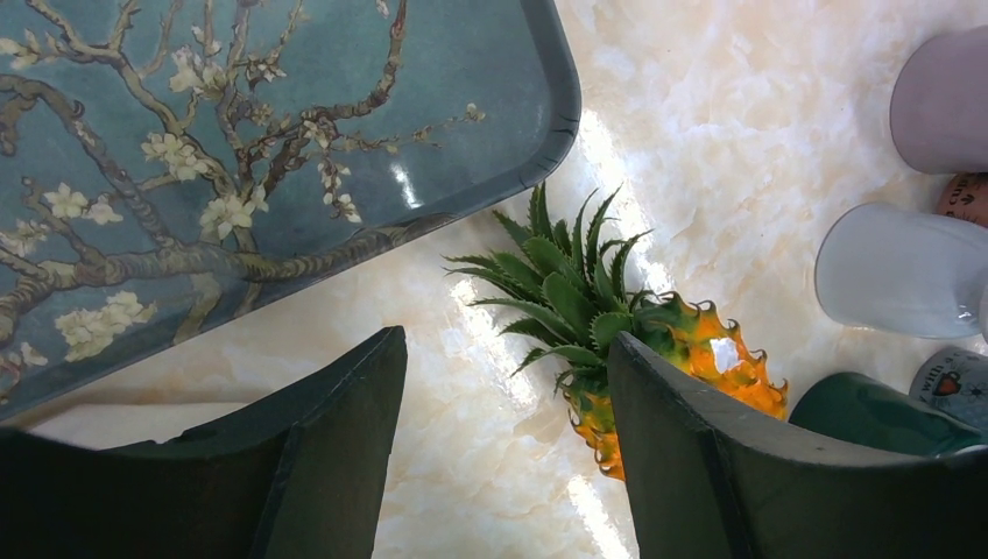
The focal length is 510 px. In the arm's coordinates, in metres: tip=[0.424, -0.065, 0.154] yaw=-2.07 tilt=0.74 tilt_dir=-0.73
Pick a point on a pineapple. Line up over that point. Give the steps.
Pineapple: at (560, 284)
Going straight down, the gripper lands at: (453, 279)
Gap right in the image ≈ 0.041 m
Gap up in the image ≈ 0.006 m
Image right, in the arm's axes = (cos(yaw), sin(yaw)) = (cos(-2.07), sin(-2.07)) = (-0.479, -0.878)
Image up, in the arm's axes = (-sin(yaw), cos(yaw)) = (0.878, -0.479)
Move = gap right · image right + gap up · image up = 0.041 · (-0.479, -0.878) + 0.006 · (0.878, -0.479) = (-0.014, -0.039) m
New position = tip + move = (0.424, -0.065) + (-0.014, -0.039) = (0.410, -0.104) m
Length of the move = √((-0.014)² + (-0.039)²) = 0.041 m
Lined up before the move (within 0.02 m)? 0.041 ≥ 0.02, so no
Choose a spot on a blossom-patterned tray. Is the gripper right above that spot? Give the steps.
Blossom-patterned tray: at (245, 139)
Going straight down, the gripper lands at: (453, 279)
Gap right in the image ≈ -0.099 m
Gap up in the image ≈ 0.071 m
Image right, in the arm's axes = (cos(yaw), sin(yaw)) = (cos(-2.07), sin(-2.07)) = (-0.479, -0.878)
Image up, in the arm's axes = (-sin(yaw), cos(yaw)) = (0.878, -0.479)
Move = gap right · image right + gap up · image up = -0.099 · (-0.479, -0.878) + 0.071 · (0.878, -0.479) = (0.110, 0.053) m
New position = tip + move = (0.424, -0.065) + (0.110, 0.053) = (0.534, -0.012) m
Length of the move = √(0.110² + 0.053²) = 0.122 m
Lined up (within 0.02 m)? 0.122 ≥ 0.02, so no
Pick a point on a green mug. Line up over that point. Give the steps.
Green mug: at (852, 408)
Going straight down, the gripper lands at: (453, 279)
Gap right in the image ≈ 0.259 m
Gap up in the image ≈ -0.090 m
Image right, in the arm's axes = (cos(yaw), sin(yaw)) = (cos(-2.07), sin(-2.07)) = (-0.479, -0.878)
Image up, in the arm's axes = (-sin(yaw), cos(yaw)) = (0.878, -0.479)
Move = gap right · image right + gap up · image up = 0.259 · (-0.479, -0.878) + (-0.090) · (0.878, -0.479) = (-0.203, -0.184) m
New position = tip + move = (0.424, -0.065) + (-0.203, -0.184) = (0.221, -0.249) m
Length of the move = √((-0.203)² + (-0.184)²) = 0.274 m
Lined up before the move (within 0.02 m)? 0.274 ≥ 0.02, so no
